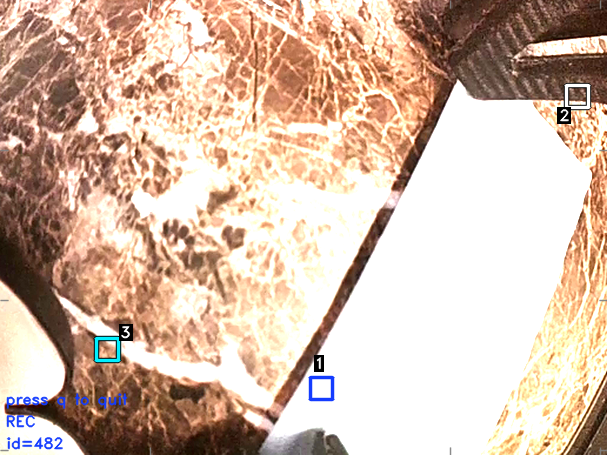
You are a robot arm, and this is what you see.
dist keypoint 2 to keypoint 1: 10.0 cm
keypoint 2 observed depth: 8.5 cm
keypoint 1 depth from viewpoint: 9.7 cm
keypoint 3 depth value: 8.5 cm
